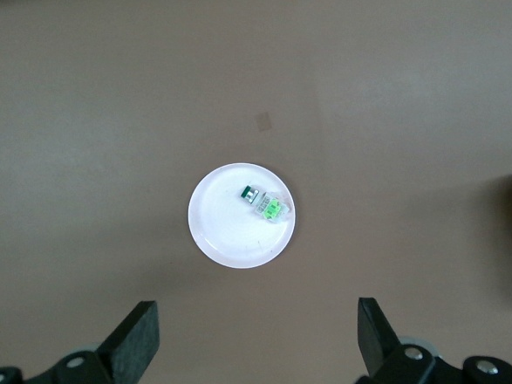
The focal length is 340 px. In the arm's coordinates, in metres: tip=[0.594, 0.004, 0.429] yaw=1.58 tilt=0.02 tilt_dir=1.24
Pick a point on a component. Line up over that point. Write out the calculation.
Component: pixel (264, 204)
Spot straight below the gripper: (272, 191)
Gap right in the picture ≈ -0.013 m
Gap up in the picture ≈ -0.021 m
Picture right, in the arm's axes = (cos(yaw), sin(yaw)) = (cos(1.58), sin(1.58)) = (-0.009, 1.000)
Picture up, in the arm's axes = (-sin(yaw), cos(yaw)) = (-1.000, -0.009)
Move = gap right · picture right + gap up · picture up = -0.013 · (-0.009, 1.000) + (-0.021) · (-1.000, -0.009) = (0.021, -0.013) m
New position = tip + move = (0.594, 0.004) + (0.021, -0.013) = (0.615, -0.009) m
Distance to move = √(0.021² + (-0.013)²) = 0.025 m
Lined up before the move (within 0.02 m)? 0.025 ≥ 0.02, so no
